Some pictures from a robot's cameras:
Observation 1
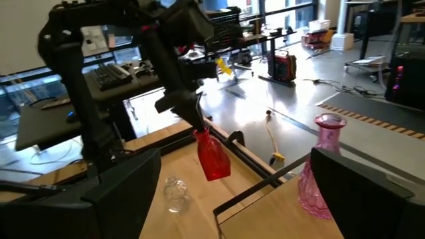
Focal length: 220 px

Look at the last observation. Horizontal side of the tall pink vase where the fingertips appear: left
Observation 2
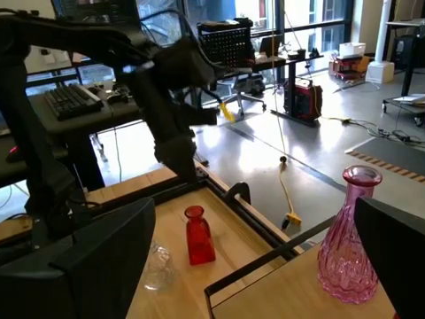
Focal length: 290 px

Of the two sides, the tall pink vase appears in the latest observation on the right.
